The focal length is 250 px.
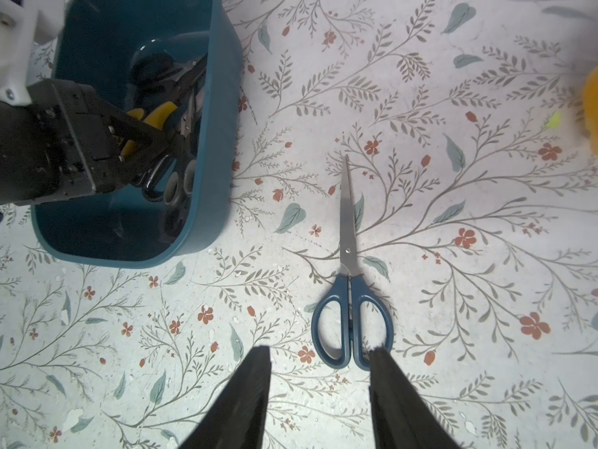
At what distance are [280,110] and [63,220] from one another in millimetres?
225

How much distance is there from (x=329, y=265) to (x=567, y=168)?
201 mm

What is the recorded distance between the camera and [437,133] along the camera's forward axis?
20.9 cm

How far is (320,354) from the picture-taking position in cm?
20.8

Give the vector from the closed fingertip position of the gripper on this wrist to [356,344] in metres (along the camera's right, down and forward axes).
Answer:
(0.040, 0.043, 0.110)

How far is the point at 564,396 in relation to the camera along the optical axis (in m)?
0.17

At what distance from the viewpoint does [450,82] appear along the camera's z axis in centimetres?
21.0

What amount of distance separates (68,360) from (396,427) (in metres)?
0.37

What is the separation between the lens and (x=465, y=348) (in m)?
0.19

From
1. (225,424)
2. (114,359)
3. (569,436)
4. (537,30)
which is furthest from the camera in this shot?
(114,359)

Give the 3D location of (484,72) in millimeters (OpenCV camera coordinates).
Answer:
(159, -122, 202)

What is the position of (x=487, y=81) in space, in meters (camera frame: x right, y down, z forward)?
(0.161, -0.114, 0.201)

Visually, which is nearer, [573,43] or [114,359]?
[573,43]

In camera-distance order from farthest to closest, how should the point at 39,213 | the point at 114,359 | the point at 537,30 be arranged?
the point at 114,359
the point at 39,213
the point at 537,30

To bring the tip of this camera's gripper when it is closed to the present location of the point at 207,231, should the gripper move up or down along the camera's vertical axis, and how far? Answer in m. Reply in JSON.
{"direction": "up", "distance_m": 0.044}

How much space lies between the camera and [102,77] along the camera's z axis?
282mm

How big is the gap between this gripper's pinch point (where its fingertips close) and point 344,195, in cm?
15.3

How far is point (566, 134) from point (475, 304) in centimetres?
14.4

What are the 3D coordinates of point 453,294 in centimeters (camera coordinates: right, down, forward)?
(12.6, 5.2, 19.5)

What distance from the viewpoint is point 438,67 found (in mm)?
213

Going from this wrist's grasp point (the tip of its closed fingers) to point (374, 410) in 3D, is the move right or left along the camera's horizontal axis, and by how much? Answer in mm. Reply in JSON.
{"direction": "right", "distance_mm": 20}

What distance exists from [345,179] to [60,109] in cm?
21.0

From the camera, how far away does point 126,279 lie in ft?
0.93

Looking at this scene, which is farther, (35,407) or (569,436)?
(35,407)

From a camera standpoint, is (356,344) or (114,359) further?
(114,359)

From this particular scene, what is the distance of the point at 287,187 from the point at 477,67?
19.4 cm

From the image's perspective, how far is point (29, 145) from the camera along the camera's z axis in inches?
6.76
